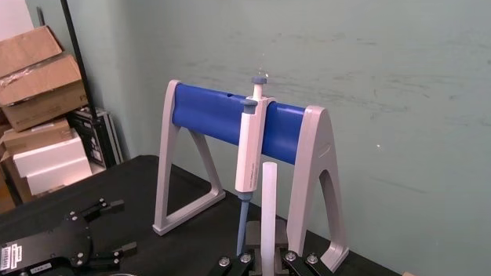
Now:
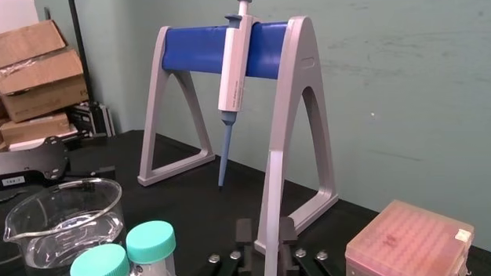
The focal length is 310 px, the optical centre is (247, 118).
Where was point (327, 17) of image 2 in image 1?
[333, 49]
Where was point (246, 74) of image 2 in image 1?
[262, 153]
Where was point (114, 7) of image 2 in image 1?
[111, 15]
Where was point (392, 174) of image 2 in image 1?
[396, 202]
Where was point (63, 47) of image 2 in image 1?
[60, 53]
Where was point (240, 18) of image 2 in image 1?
[255, 104]
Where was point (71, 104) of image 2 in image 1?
[72, 110]
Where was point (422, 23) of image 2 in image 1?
[430, 64]
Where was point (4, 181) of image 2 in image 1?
[32, 270]
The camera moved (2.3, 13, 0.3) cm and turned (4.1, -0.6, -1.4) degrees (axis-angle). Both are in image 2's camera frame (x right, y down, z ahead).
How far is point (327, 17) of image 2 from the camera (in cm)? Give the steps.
Same point in image 1: (333, 49)
Lens distortion: small
With the camera's turn undone = (333, 49) rotated by (-4.1, 0.6, 1.4) degrees = (337, 74)
Shift in y = 74 - 17 = 57 px
Pixels from centre = 74 - 118 = -44 px
Depth = (focal length * move down - pixels from centre * move ahead) / shift = (310 * 13 - (-44) * 0.3) / 57 = (4030 - (-13.2)) / 57 = 4043.2 / 57 = 70.9 cm
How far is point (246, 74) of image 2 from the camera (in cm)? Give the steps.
Same point in image 1: (262, 153)
Lens distortion: small
With the camera's turn undone = (262, 153) rotated by (-4.1, 0.6, 1.4) degrees = (264, 176)
Shift in y = 176 - 74 = 102 px
Pixels from centre = 176 - 118 = 58 px
Depth = (focal length * move down - pixels from centre * move ahead) / shift = (310 * 13 - 58 * 0.3) / 102 = (4030 - 17.4) / 102 = 4012.6 / 102 = 39.3 cm
